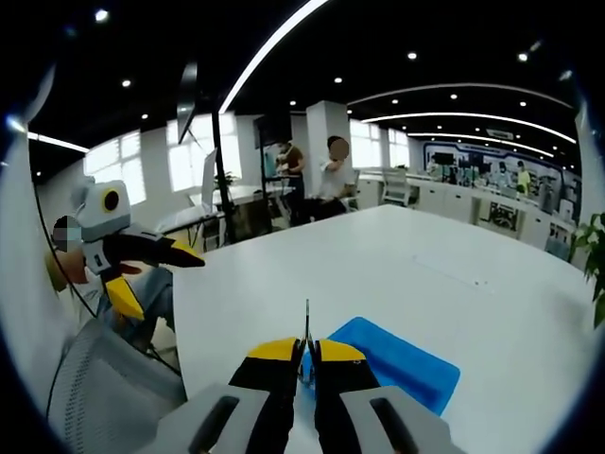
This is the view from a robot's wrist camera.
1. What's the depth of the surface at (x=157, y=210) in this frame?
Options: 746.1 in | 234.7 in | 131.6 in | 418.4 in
131.6 in
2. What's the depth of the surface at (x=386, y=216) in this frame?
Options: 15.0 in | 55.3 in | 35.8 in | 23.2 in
35.8 in
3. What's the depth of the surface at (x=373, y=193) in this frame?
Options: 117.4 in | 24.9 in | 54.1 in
117.4 in
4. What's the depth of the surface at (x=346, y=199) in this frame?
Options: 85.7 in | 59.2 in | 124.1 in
85.7 in
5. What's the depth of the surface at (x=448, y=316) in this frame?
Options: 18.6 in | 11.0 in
11.0 in
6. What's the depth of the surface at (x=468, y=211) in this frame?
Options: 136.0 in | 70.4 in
70.4 in
